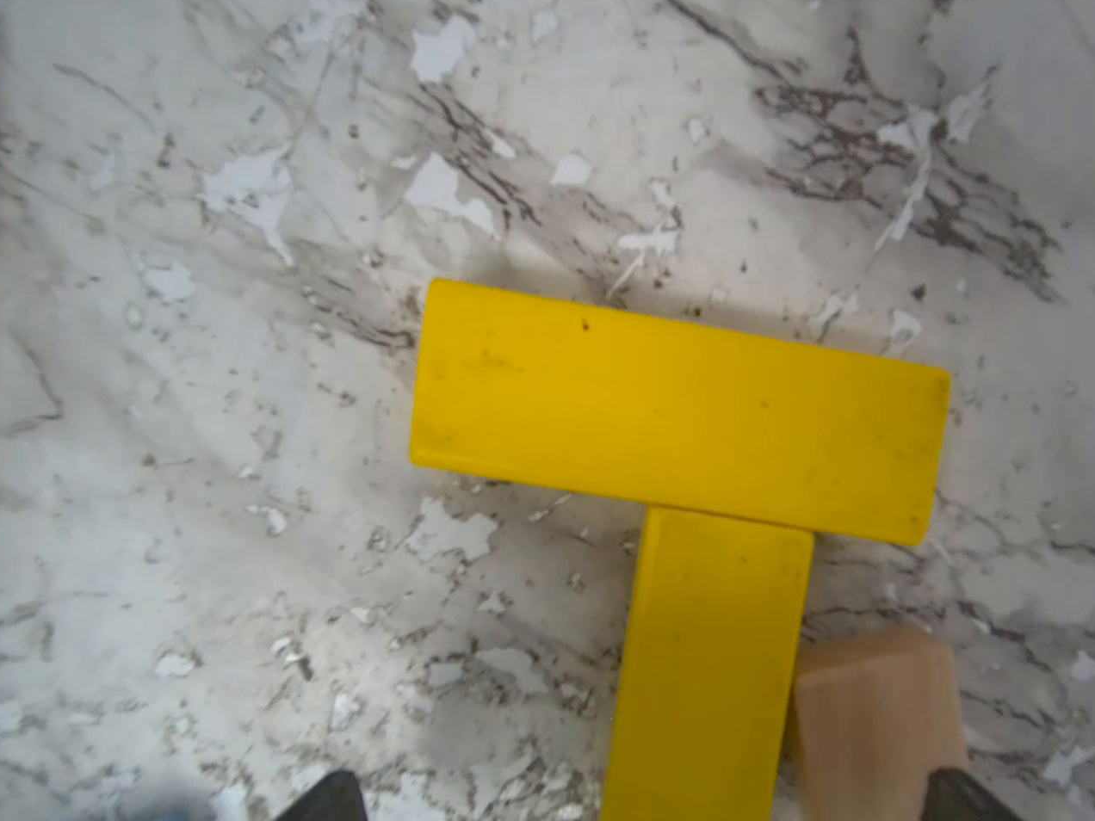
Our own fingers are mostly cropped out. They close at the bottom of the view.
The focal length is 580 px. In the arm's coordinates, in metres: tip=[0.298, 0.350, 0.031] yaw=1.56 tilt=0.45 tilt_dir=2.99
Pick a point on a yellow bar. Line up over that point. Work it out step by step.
Yellow bar: pixel (703, 684)
Going straight down, the gripper lands at: (628, 786)
Gap right in the image: about 0.013 m
Gap up in the image: about 0.017 m
Image right, in the arm's axes = (cos(yaw), sin(yaw)) = (cos(1.56), sin(1.56)) = (0.011, 1.000)
Image up, in the arm's axes = (-sin(yaw), cos(yaw)) = (-1.000, 0.011)
Move = gap right * image right + gap up * image up = 0.013 * (0.011, 1.000) + 0.017 * (-1.000, 0.011) = (-0.017, 0.013) m
New position = tip + move = (0.298, 0.350) + (-0.017, 0.013) = (0.281, 0.363) m
Length of the move = sqrt((-0.017)^2 + 0.013^2) = 0.021 m
Lined up already (within 0.02 m)? 0.021 >= 0.02, so no
